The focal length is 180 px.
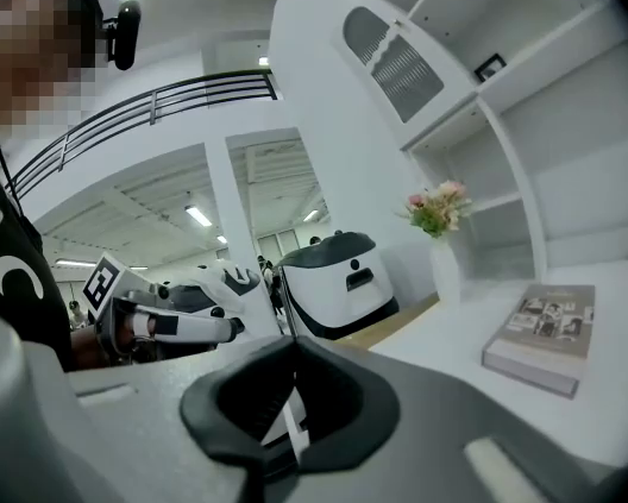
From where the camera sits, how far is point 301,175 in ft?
10.923

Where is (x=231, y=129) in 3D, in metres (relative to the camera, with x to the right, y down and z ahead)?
(-0.837, -1.280, 1.523)

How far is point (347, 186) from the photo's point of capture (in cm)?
138.5

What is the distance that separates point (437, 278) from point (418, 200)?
237mm

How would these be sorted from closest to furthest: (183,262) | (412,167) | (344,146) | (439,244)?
1. (439,244)
2. (412,167)
3. (344,146)
4. (183,262)

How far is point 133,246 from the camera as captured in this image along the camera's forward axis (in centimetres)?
308.2

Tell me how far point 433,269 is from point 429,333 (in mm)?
189

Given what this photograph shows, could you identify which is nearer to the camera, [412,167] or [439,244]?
[439,244]

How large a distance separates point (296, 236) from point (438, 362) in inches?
151.97

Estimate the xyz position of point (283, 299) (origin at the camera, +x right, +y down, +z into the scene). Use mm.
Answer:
(-194, 310, 1133)

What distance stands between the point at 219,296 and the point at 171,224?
3634 millimetres

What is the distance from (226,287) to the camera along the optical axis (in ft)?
2.168

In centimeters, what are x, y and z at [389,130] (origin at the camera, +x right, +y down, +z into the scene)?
(28.2, -43.6, 55.9)

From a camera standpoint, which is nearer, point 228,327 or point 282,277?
point 228,327

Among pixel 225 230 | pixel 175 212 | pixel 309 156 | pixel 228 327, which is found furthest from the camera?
pixel 175 212

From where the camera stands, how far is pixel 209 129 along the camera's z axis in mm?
1435

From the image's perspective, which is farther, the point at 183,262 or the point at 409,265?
the point at 183,262

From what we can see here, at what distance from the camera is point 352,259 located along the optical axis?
0.889m

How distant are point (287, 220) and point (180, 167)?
2459 mm

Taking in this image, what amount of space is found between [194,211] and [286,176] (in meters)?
1.748

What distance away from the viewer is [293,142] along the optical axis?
7.682ft

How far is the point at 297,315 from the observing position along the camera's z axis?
95.1cm

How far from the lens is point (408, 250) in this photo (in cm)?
101.4
